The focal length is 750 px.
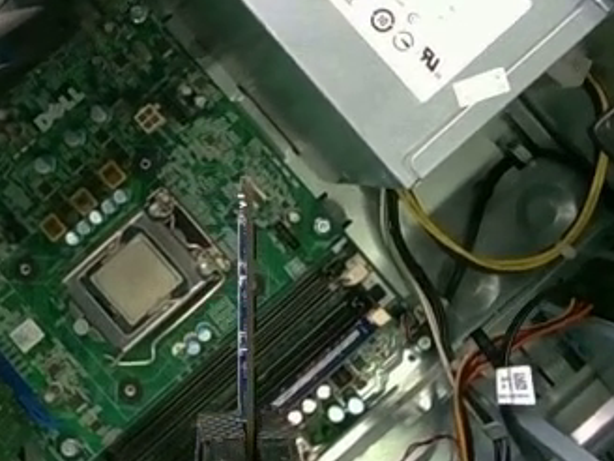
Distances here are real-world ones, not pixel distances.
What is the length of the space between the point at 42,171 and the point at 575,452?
23.7 cm

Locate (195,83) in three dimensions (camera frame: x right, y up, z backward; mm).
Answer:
(-52, 69, -342)

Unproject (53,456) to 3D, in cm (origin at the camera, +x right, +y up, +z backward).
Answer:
(-11.8, -10.5, -34.5)

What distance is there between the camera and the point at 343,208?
1.203ft

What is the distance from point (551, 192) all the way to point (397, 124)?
191 mm

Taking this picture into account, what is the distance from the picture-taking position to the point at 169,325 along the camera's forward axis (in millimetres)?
344

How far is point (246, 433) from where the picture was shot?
14.9 cm

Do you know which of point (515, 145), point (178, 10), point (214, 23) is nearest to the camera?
point (214, 23)

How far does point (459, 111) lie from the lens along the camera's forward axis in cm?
21.4

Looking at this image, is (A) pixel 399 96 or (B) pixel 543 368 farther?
(B) pixel 543 368

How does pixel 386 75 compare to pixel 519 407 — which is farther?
pixel 519 407

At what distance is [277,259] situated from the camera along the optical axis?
0.35m

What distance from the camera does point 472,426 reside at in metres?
0.36

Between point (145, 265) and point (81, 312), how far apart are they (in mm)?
37

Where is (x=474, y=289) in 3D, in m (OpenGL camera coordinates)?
(0.079, -0.027, -0.377)

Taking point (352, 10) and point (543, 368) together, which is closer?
point (352, 10)

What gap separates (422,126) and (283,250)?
0.499 ft

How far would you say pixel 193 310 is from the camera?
1.140ft

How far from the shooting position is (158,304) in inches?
13.46

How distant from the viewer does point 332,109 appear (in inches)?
8.45

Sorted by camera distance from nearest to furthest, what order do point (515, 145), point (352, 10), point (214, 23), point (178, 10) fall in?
1. point (352, 10)
2. point (214, 23)
3. point (178, 10)
4. point (515, 145)

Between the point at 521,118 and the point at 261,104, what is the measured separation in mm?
128

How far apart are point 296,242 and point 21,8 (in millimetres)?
165
